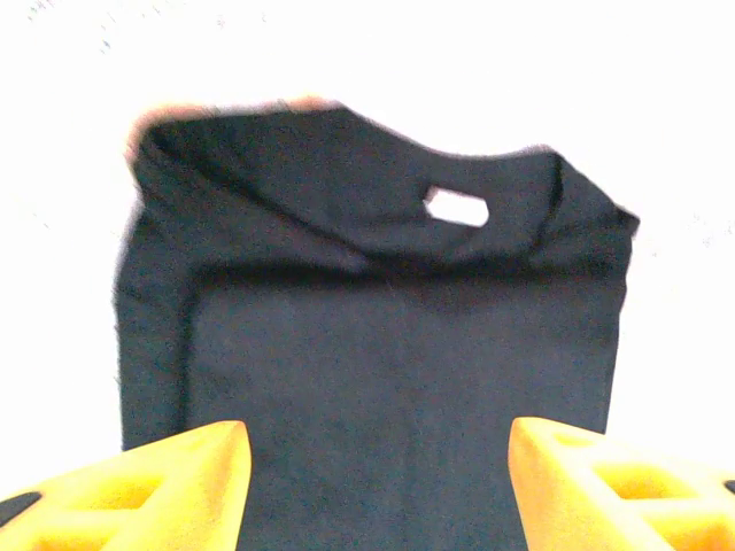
**Question:** which direction does the white label need to go to line up with the gripper, right or left as seen in the picture?
**Answer:** left

**Question:** Down or up in the picture: which way must the black garment @ 379,338 go to end up at the white label?
**Answer:** up

**Question:** Would the gripper fingertips undershoot the white label given a forward move of 7 cm? Reply YES or NO.
**Answer:** YES

